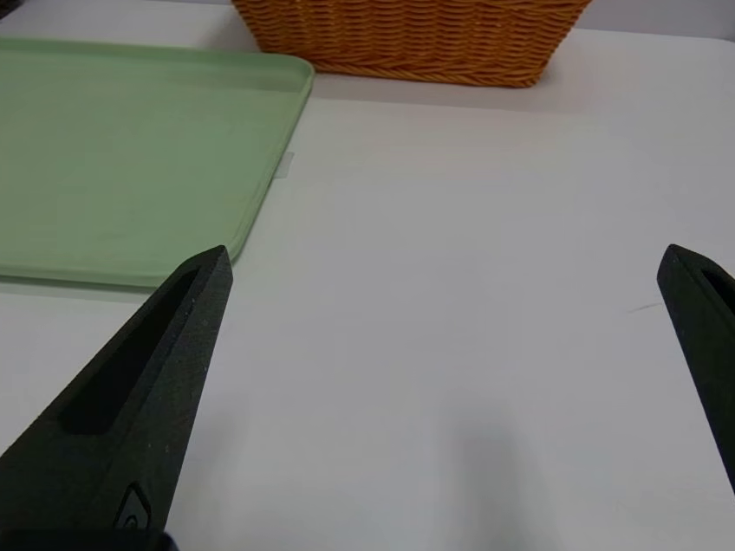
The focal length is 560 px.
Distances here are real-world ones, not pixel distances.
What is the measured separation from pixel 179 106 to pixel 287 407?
0.27 m

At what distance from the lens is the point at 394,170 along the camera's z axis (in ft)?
1.16

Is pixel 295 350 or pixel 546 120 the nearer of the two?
pixel 295 350

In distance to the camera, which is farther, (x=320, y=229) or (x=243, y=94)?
(x=243, y=94)

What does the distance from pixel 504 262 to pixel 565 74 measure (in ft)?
0.87

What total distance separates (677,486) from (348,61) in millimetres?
376

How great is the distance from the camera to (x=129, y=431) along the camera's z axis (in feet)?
0.24

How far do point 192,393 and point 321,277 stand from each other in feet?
0.58

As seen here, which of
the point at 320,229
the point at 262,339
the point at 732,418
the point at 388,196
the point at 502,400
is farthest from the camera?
the point at 388,196

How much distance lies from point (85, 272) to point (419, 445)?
17.3 centimetres

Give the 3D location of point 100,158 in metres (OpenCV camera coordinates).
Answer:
(-0.163, -0.072, 0.352)

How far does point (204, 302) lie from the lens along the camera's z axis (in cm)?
10.6

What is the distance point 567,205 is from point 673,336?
10.5 centimetres

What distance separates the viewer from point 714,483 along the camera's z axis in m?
0.20

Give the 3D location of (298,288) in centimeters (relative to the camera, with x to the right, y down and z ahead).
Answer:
(-3.3, 0.6, 27.0)

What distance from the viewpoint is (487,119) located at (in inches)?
15.95

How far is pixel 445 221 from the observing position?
31.2cm

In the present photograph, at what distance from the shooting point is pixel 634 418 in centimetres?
21.6

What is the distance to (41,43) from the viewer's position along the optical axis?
46.5 cm

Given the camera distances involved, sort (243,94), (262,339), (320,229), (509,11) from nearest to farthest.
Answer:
(262,339)
(320,229)
(509,11)
(243,94)

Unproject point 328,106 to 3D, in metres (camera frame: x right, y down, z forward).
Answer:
(-0.028, -0.124, 0.417)

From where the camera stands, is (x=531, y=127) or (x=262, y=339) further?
(x=531, y=127)

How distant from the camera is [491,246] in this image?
0.30 m
